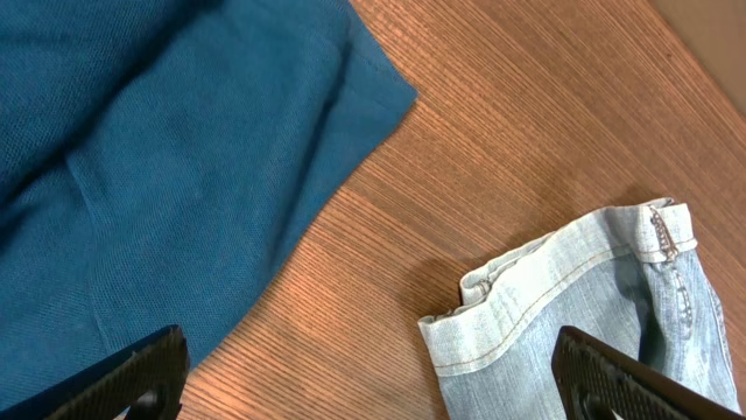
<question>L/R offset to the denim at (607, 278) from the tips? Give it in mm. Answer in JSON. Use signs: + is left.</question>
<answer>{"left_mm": -161}</answer>
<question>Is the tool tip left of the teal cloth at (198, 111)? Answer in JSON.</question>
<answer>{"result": false}</answer>
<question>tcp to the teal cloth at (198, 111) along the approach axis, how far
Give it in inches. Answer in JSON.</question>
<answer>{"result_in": 4.1}</answer>
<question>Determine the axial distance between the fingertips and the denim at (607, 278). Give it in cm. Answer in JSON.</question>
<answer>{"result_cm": 14.0}</answer>
